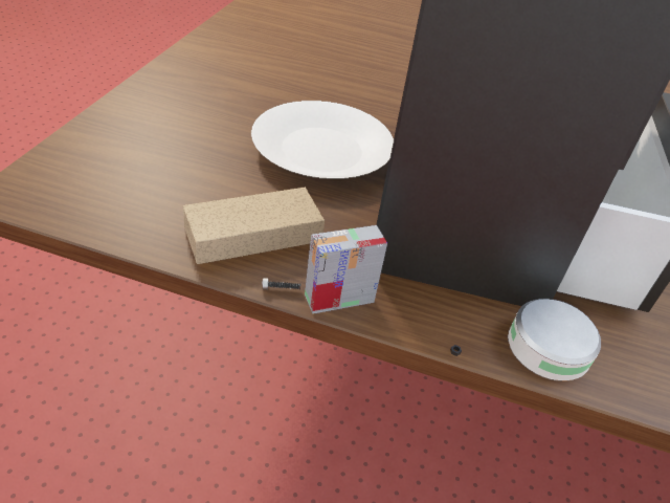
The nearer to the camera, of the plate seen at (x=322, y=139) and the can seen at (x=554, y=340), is the can.
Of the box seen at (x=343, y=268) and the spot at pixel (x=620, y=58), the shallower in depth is the spot at pixel (x=620, y=58).
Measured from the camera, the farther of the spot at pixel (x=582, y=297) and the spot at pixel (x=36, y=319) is the spot at pixel (x=36, y=319).
